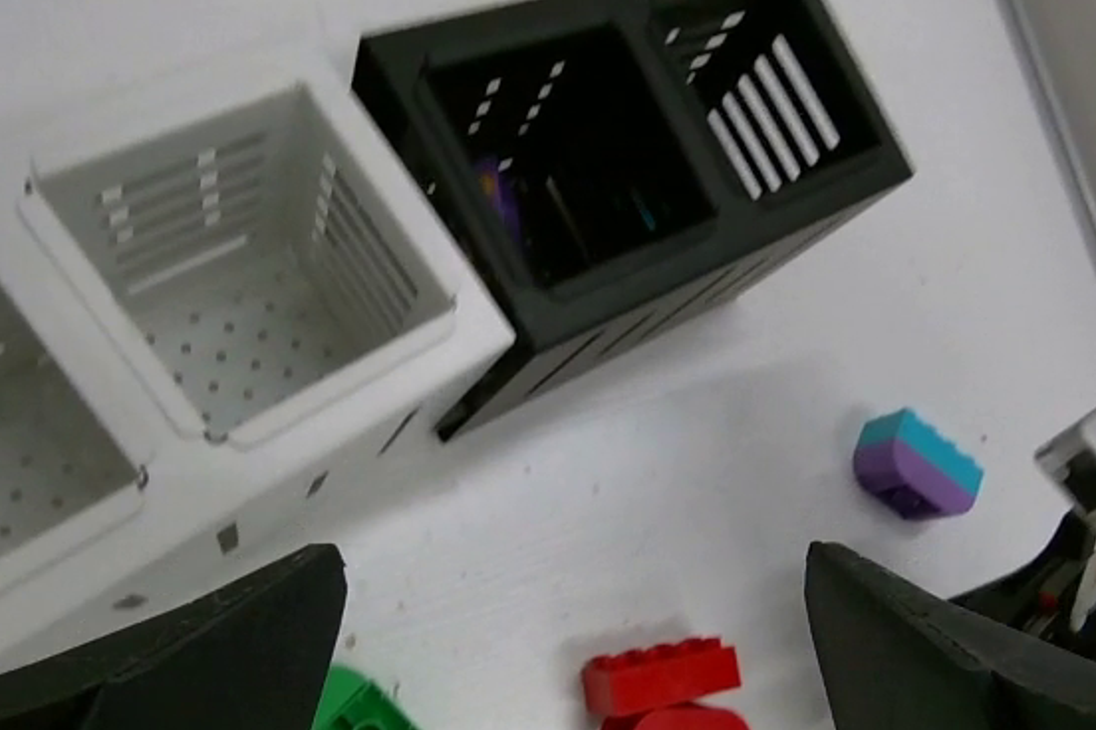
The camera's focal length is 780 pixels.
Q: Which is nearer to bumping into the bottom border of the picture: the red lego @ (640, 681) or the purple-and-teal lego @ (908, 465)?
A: the red lego
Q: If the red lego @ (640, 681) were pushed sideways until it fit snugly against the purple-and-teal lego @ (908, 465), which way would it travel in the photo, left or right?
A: right
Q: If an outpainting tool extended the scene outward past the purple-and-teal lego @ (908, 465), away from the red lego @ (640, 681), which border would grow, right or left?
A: right
